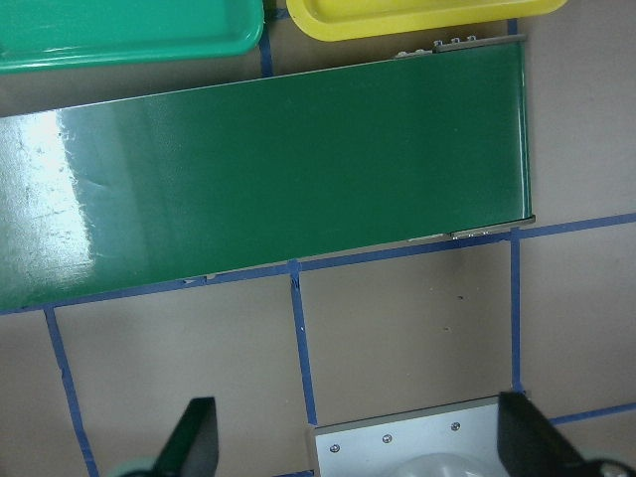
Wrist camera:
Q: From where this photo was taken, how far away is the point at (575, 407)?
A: Roughly 54.9 centimetres
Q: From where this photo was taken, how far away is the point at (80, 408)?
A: Roughly 47.9 centimetres
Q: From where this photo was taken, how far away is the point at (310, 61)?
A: Roughly 42.6 centimetres
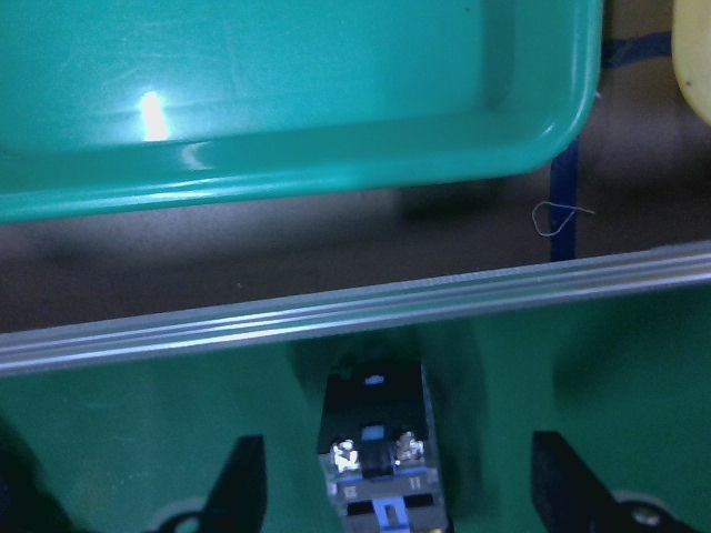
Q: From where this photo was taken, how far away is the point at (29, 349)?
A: Roughly 17.7 centimetres
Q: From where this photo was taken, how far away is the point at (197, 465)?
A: Roughly 17.9 centimetres
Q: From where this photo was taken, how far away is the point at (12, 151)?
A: Roughly 20.8 centimetres
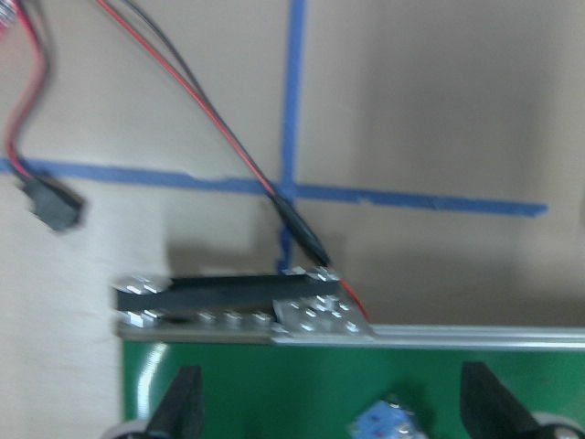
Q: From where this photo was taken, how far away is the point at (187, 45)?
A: Roughly 26.1 centimetres
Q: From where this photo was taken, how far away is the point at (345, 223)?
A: Roughly 29.0 centimetres
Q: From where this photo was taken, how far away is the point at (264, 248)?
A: Roughly 28.6 centimetres
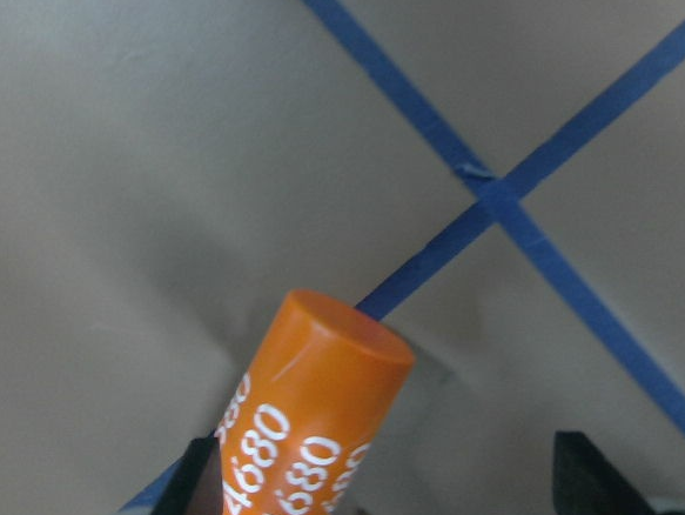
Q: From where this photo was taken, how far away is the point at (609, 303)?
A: Roughly 20.0 centimetres
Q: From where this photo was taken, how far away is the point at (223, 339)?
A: Roughly 21.2 centimetres
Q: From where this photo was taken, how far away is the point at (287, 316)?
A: Roughly 17.7 centimetres
